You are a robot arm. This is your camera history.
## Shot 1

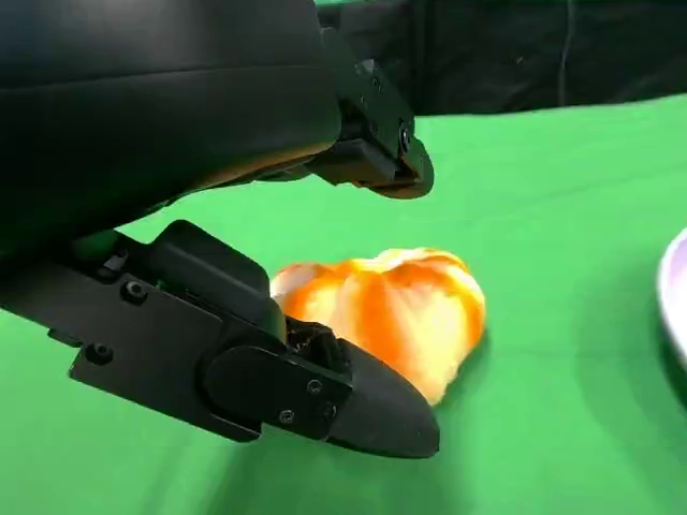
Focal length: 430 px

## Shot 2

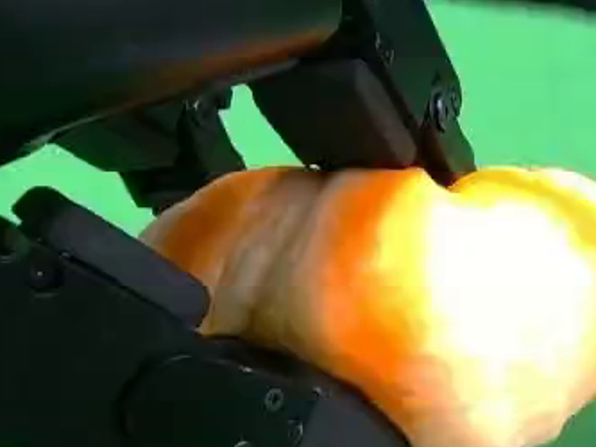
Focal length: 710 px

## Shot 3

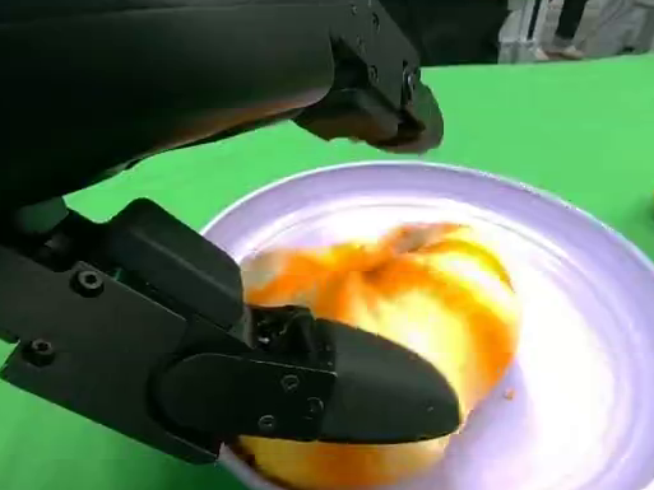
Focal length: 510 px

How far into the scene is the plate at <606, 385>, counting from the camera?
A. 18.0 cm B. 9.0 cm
A
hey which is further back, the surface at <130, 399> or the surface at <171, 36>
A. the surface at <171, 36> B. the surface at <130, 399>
B
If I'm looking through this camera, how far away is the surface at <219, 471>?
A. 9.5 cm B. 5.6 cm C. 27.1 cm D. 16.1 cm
D
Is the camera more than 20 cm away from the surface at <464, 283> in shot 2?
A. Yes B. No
B
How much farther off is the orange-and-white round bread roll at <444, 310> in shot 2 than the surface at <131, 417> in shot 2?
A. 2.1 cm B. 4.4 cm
A
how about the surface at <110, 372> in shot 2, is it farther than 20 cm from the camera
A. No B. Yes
A
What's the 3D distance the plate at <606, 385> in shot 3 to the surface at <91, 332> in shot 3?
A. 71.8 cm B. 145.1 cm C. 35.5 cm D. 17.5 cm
D
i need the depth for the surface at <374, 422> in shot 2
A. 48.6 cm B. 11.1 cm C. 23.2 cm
B
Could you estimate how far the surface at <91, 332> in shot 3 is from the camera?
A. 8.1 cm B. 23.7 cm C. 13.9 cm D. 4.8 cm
A
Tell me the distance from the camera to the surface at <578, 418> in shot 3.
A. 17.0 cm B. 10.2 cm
A
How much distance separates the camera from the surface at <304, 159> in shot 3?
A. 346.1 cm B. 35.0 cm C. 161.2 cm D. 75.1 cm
B
